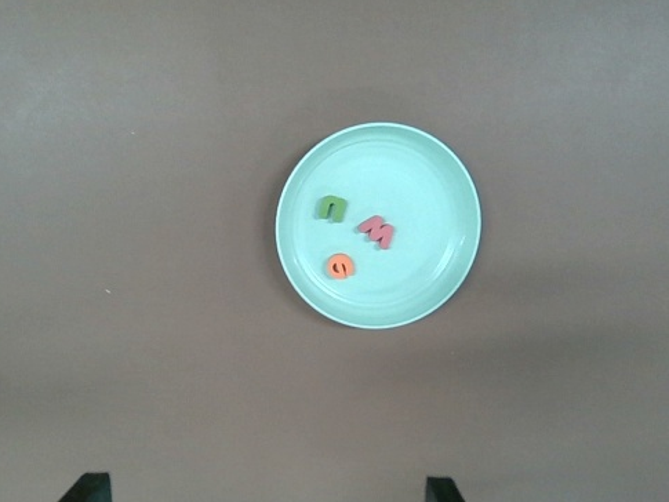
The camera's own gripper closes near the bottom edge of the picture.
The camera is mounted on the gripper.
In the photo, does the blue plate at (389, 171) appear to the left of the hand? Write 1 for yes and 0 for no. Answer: 0
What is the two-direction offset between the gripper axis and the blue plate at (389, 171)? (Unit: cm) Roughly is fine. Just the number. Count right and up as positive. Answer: [9, 14]
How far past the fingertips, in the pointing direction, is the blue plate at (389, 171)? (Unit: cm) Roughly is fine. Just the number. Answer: 37
